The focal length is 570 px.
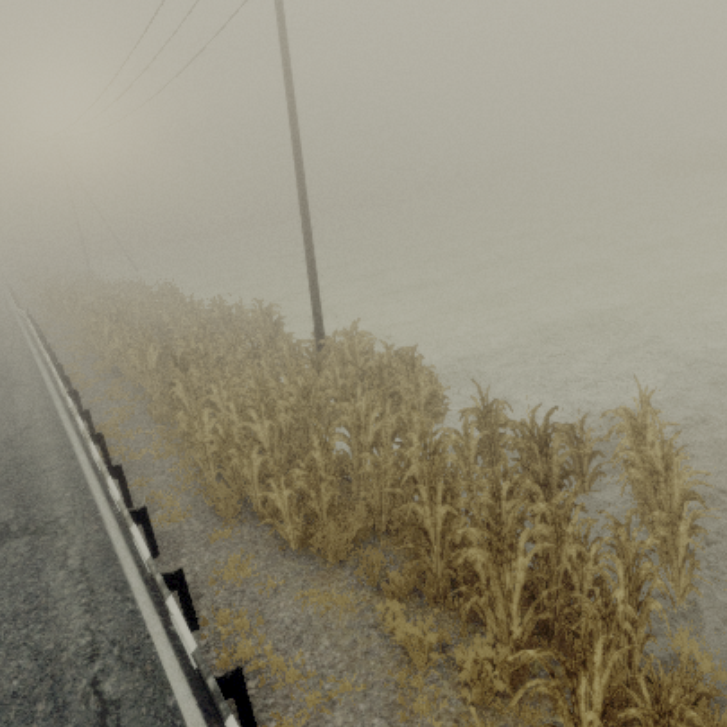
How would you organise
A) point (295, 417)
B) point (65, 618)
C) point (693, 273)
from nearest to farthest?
point (65, 618), point (295, 417), point (693, 273)

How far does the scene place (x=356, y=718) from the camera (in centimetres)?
649

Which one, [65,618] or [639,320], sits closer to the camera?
[65,618]

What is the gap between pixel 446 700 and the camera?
6.44 metres

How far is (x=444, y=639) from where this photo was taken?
284 inches

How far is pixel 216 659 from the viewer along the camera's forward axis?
7382 mm

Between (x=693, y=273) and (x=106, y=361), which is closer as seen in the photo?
(x=106, y=361)

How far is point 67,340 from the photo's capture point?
26.8 meters

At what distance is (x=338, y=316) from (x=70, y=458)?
12.9 meters

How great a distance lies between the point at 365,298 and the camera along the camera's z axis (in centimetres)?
2683

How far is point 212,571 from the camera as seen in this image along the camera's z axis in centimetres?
907

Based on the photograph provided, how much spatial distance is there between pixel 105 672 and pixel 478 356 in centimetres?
1205

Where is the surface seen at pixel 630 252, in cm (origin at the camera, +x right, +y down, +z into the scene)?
(1271, -543, 2701)

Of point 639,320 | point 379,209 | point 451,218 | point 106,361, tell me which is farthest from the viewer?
point 379,209

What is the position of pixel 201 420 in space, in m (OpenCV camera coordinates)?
(-3.14, 1.04, 11.33)

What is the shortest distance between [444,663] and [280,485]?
10.8ft

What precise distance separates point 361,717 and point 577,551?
292 cm

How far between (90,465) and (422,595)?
338 inches

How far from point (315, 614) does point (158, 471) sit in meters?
6.04

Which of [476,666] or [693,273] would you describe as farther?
[693,273]

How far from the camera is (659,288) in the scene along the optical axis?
20.5 meters

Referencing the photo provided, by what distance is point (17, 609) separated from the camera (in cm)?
872

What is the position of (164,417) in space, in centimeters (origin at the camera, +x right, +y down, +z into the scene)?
(-519, 130, 1514)
